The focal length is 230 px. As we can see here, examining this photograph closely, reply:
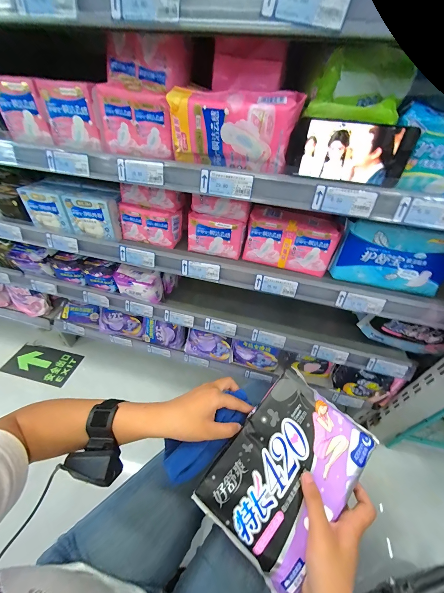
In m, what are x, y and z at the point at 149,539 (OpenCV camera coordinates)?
(-0.116, 0.389, 0.374)

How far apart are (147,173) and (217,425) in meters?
0.45

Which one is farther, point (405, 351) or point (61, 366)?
point (61, 366)

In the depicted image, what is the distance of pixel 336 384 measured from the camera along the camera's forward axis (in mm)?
763

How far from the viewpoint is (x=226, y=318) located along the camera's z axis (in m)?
0.70

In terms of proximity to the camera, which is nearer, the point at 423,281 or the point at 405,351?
the point at 423,281

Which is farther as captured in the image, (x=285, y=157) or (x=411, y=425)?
(x=411, y=425)

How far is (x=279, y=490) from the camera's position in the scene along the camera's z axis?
11.43 inches

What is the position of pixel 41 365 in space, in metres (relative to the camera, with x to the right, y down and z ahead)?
(-0.786, 0.302, 1.015)

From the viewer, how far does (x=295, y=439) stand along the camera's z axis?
316 millimetres

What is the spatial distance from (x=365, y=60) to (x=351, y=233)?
254mm

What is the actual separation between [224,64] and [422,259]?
49.7 centimetres

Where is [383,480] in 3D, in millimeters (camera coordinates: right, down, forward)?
(598, 681, 865)

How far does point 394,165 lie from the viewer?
34.7cm

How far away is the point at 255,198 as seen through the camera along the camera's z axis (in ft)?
1.35

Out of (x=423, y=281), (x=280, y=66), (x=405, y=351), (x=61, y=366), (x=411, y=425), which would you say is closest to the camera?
(x=280, y=66)

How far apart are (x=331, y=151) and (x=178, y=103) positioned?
0.783 feet

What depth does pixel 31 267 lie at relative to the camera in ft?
2.51

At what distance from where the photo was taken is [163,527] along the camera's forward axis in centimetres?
38.6

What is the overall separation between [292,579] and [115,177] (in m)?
0.66

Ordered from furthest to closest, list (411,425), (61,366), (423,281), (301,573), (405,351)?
(61,366) > (411,425) > (405,351) > (423,281) > (301,573)

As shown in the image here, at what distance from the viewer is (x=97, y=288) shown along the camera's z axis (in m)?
0.74

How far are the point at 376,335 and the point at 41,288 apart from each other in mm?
1080
